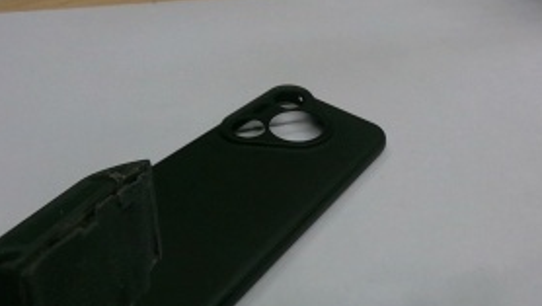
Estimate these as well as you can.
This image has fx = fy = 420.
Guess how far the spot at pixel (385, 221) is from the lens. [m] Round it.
Roughly 0.19m from the viewpoint.

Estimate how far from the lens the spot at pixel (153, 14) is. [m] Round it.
Looks like 0.37m.

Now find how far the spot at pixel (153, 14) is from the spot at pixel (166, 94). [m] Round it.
Around 0.13m, point to point.

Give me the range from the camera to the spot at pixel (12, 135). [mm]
I'd estimate 240mm.

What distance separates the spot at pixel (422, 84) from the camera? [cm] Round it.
Somewhere near 28cm.

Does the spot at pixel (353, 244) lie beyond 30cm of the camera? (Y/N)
N.

